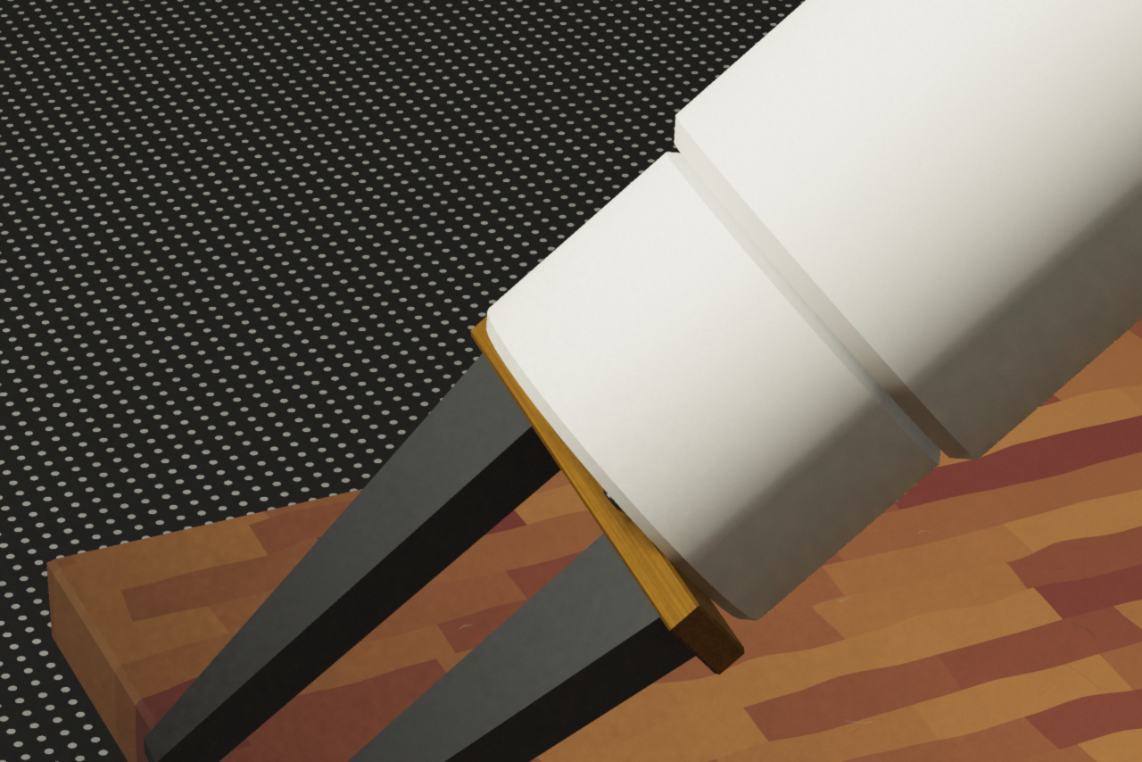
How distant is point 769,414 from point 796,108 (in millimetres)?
46

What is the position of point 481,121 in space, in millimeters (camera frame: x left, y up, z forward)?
(65, 188, 2780)

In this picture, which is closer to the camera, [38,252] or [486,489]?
[486,489]

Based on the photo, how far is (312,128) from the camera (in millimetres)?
2770

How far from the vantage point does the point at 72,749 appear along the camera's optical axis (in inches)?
82.50

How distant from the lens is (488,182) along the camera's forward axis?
2695 mm

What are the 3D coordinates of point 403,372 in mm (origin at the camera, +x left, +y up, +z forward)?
(108, 5, 2460)

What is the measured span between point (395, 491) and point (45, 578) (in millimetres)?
1643

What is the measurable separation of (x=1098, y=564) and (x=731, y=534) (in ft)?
1.849

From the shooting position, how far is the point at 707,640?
57.6cm

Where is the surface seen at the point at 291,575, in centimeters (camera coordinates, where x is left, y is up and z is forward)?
(4.6, -3.2, 63.4)

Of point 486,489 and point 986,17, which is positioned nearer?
point 986,17

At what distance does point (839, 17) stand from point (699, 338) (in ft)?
0.178

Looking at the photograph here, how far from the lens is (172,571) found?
1.123 m

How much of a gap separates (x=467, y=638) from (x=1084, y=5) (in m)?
0.553

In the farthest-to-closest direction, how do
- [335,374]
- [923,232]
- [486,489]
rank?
[335,374] → [486,489] → [923,232]

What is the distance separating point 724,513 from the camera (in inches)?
22.82

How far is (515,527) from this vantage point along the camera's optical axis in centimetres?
114.5

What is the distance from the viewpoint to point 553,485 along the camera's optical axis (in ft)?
3.825

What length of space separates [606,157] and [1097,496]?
1.587m

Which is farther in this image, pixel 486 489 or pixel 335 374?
pixel 335 374

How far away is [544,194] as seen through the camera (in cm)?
267.9

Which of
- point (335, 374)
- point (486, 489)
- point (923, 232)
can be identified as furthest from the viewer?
point (335, 374)
